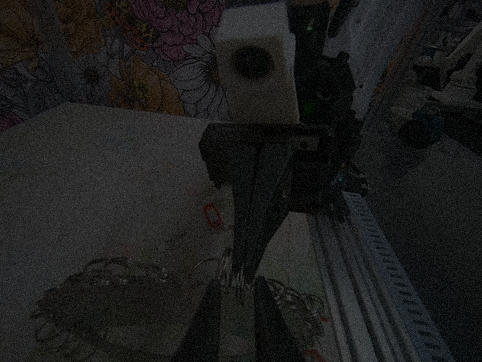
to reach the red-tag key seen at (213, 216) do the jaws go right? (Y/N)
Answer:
N
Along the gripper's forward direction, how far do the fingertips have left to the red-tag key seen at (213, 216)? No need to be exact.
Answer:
0.22 meters
